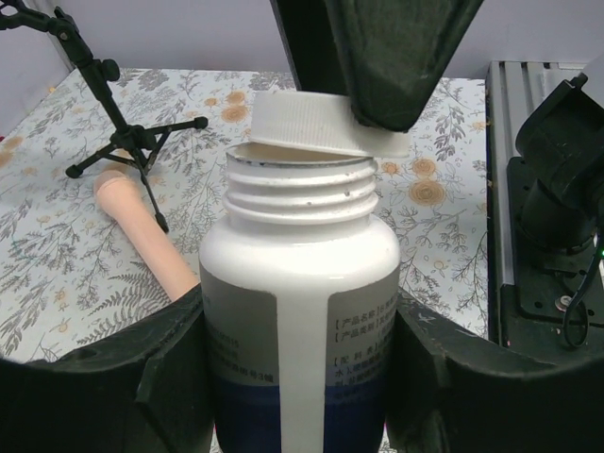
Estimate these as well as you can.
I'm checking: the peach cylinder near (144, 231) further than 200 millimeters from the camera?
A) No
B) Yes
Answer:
B
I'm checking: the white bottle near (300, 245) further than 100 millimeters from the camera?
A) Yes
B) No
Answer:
B
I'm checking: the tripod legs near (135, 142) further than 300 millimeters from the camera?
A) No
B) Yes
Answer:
B
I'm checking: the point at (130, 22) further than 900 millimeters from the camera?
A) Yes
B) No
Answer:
B
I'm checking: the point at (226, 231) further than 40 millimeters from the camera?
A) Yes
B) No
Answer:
A
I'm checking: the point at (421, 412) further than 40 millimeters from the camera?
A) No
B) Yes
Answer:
B
